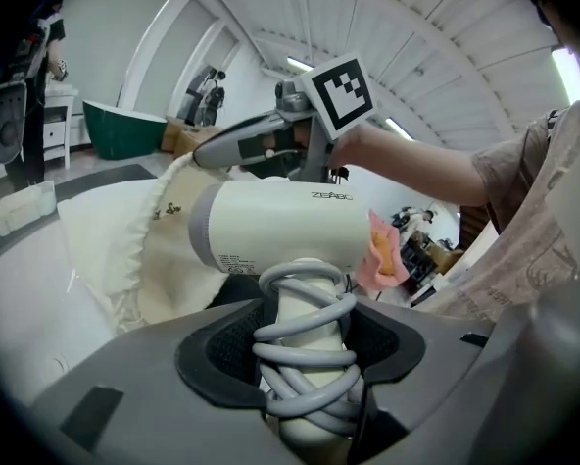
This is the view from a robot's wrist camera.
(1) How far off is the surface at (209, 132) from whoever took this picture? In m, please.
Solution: Maybe 1.915 metres.
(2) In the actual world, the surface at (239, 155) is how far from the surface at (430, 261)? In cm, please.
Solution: Approximately 334.3 centimetres.
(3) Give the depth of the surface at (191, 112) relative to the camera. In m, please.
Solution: That's 2.280 metres.
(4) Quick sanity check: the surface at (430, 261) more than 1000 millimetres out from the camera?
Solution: yep
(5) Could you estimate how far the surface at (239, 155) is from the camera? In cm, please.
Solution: Roughly 13.3 centimetres.
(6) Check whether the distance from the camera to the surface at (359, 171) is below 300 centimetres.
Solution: nope
